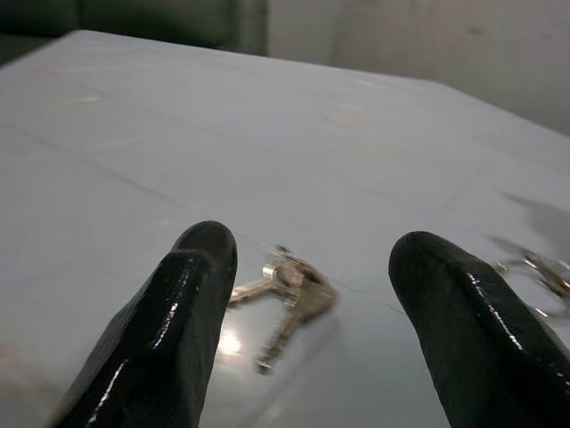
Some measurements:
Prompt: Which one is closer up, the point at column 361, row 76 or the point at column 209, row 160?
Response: The point at column 209, row 160.

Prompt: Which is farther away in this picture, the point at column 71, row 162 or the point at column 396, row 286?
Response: The point at column 71, row 162.

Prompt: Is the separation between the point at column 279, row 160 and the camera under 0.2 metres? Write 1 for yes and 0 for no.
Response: 0

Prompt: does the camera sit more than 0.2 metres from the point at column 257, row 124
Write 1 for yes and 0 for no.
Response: 1

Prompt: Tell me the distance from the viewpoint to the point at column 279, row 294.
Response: 0.175 metres.

